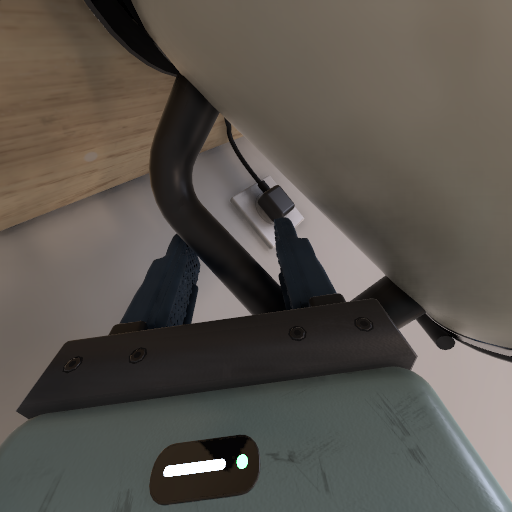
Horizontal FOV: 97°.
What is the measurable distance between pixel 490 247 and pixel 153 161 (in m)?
0.13

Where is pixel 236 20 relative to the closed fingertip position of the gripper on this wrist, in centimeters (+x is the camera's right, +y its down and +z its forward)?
(0.9, -5.1, -9.6)

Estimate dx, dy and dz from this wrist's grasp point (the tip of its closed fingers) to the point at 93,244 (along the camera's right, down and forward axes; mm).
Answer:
(-133, -2, 53)

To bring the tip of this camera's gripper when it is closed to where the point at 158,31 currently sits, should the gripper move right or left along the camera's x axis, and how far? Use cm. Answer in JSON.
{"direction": "left", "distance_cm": 2.1}

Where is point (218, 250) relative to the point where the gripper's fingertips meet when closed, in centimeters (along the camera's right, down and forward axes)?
(-0.6, 0.6, -3.2)

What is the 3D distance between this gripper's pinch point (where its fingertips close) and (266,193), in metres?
0.15

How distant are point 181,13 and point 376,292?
12.9cm

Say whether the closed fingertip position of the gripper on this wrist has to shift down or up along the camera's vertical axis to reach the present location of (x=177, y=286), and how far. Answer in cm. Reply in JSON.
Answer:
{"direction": "down", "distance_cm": 2.3}

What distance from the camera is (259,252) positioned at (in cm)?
28.8

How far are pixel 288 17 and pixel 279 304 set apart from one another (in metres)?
0.11

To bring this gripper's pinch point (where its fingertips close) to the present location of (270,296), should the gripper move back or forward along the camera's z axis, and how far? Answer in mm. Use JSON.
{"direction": "back", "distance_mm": 30}

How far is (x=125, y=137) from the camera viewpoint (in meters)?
0.18

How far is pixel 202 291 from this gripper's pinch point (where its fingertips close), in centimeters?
10.5

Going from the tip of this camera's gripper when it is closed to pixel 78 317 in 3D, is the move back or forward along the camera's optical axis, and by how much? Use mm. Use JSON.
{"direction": "forward", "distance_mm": 30}

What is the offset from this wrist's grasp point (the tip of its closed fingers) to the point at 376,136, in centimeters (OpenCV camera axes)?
(4.3, -2.1, -9.7)

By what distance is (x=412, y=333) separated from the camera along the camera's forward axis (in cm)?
37.9

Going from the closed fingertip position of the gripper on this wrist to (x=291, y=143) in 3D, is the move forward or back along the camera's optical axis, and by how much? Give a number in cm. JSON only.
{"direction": "back", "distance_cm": 7.8}

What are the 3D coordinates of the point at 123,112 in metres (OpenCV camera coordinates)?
(-0.094, -0.102, 0.161)

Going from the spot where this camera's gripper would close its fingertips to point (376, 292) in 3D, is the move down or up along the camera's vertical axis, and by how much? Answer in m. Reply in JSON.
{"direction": "down", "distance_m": 0.027}

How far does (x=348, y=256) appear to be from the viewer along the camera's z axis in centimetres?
36.8
